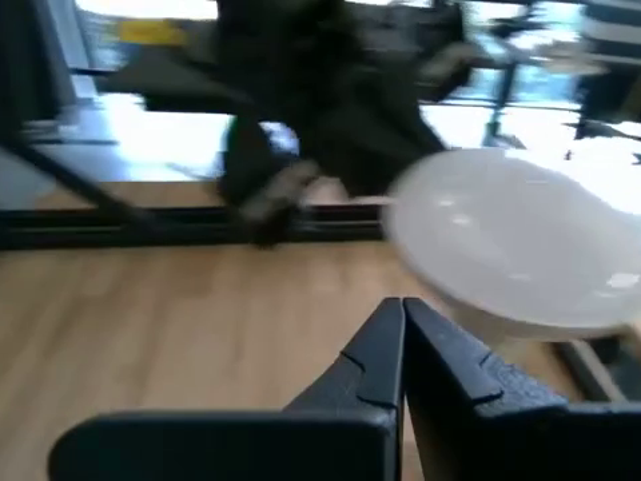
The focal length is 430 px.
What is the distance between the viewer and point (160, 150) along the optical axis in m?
2.59

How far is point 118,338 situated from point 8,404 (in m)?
0.11

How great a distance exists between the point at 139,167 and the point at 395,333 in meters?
2.58

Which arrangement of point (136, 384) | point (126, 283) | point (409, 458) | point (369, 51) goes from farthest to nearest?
point (126, 283), point (136, 384), point (409, 458), point (369, 51)

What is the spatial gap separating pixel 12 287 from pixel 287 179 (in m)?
0.49

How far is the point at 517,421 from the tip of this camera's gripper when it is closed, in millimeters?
65

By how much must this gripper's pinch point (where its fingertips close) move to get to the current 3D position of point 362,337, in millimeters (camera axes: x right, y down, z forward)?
(-13, -1, -27)

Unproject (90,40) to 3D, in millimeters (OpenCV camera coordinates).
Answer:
(-1396, -1218, 2774)

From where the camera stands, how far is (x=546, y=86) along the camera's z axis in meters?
2.88

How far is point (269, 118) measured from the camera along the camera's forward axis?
0.26m

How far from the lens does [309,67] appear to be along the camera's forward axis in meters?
0.23

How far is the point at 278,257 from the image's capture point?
0.62m

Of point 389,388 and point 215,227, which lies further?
point 215,227

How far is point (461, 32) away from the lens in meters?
0.25

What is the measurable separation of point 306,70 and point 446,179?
95 millimetres

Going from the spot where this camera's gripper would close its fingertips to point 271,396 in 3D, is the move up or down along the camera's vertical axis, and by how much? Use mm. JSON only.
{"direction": "down", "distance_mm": 138}

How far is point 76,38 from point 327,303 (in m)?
2.90

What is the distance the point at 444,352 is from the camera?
0.237 feet

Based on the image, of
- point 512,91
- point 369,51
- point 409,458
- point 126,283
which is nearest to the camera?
point 369,51

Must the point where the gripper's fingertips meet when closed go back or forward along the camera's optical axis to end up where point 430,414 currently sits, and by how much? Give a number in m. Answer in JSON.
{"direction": "back", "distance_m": 0.032}

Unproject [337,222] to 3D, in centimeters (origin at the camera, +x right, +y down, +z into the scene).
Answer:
(2.7, -2.8, 66.7)

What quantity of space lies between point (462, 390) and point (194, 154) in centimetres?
265.3

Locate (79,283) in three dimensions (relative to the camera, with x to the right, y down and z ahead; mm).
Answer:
(-300, 54, 571)

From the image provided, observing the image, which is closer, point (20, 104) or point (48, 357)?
point (48, 357)

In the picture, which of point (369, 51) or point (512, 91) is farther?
point (512, 91)

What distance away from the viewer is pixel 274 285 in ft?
1.88

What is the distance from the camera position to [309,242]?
2.124ft
